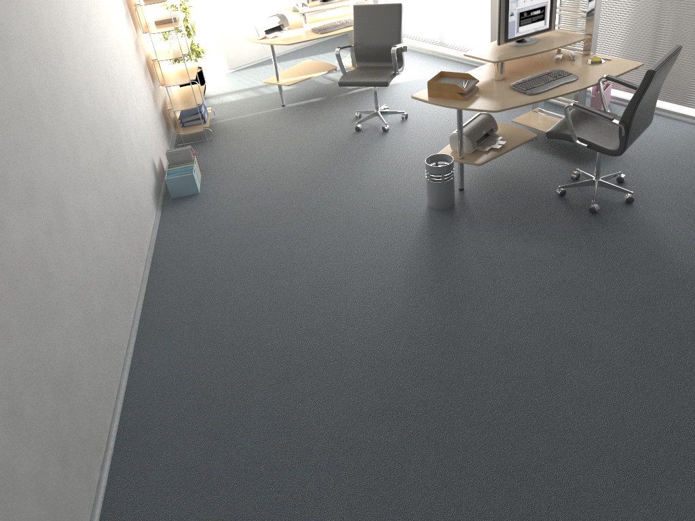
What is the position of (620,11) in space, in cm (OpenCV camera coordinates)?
(243, -221, 534)

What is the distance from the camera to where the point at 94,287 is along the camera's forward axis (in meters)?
3.35

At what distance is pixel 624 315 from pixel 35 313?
303cm

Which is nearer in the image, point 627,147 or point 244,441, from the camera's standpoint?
point 244,441

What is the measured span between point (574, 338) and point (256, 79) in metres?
5.60

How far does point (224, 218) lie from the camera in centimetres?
487

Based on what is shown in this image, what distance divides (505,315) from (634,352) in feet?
2.32

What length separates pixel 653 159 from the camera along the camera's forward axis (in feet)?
15.6

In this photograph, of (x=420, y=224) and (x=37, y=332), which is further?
(x=420, y=224)

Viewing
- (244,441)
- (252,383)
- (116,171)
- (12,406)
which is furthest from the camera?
(116,171)

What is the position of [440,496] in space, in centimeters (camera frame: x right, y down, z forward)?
(41, 104, 266)

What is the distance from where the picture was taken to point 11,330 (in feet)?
7.85

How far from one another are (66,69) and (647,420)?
3.70m

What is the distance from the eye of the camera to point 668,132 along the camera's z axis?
16.7ft

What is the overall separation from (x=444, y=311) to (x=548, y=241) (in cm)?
98

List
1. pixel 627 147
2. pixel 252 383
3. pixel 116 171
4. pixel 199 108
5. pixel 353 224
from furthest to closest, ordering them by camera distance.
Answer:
1. pixel 199 108
2. pixel 353 224
3. pixel 116 171
4. pixel 627 147
5. pixel 252 383

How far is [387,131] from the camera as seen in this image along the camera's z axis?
5832 mm

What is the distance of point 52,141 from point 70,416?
1431 mm

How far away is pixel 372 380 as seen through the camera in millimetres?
3257

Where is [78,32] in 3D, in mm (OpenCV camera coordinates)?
(-1760, -1489, 3937)

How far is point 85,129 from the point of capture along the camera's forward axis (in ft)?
12.2

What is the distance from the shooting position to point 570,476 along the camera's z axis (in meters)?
2.65

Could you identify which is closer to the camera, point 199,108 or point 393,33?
point 393,33
